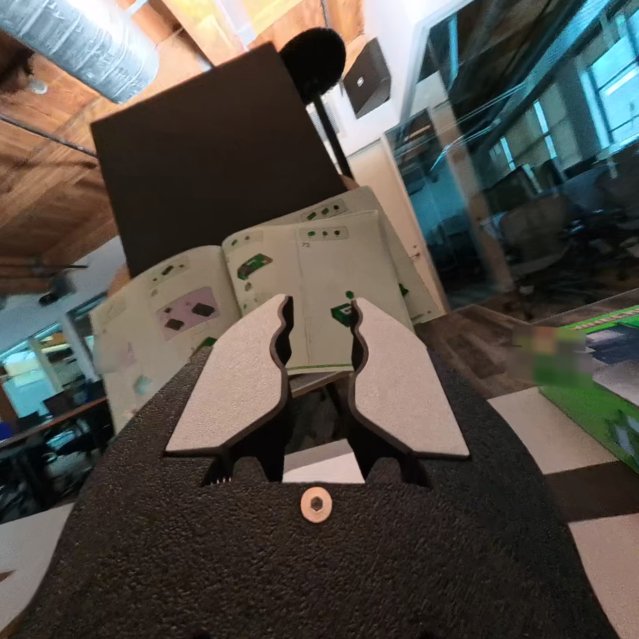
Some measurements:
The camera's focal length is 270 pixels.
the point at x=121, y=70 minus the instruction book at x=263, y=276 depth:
4.3 feet.
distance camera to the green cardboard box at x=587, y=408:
0.8 feet.
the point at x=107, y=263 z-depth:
14.4 feet.
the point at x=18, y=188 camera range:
9.5 feet.
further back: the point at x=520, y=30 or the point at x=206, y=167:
The point at x=520, y=30.
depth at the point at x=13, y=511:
9.8 feet.
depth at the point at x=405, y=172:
11.3 feet.
